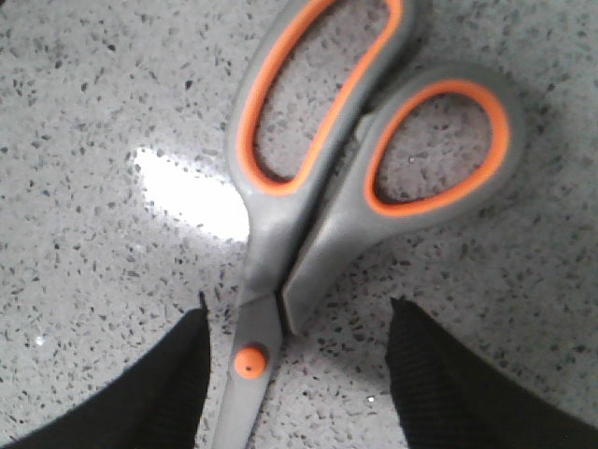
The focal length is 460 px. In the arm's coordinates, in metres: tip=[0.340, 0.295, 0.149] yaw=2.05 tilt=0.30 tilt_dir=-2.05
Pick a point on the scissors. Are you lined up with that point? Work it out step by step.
Scissors: pixel (272, 271)
Going straight down, the gripper lands at: (315, 314)
Error right in the picture ≈ -0.012 m
Error up in the picture ≈ 0.014 m
Picture right, in the arm's axes = (cos(yaw), sin(yaw)) = (cos(2.05), sin(2.05)) = (-0.461, 0.887)
Picture up, in the arm's axes = (-sin(yaw), cos(yaw)) = (-0.887, -0.461)
Move = error right · picture right + error up · picture up = -0.012 · (-0.461, 0.887) + 0.014 · (-0.887, -0.461) = (-0.007, -0.017) m
Target = tip + move = (0.340, 0.295) + (-0.007, -0.017) = (0.333, 0.278) m
Length of the move = √((-0.007)² + (-0.017)²) = 0.018 m
Lined up (within 0.02 m)? 0.018 < 0.02, so yes
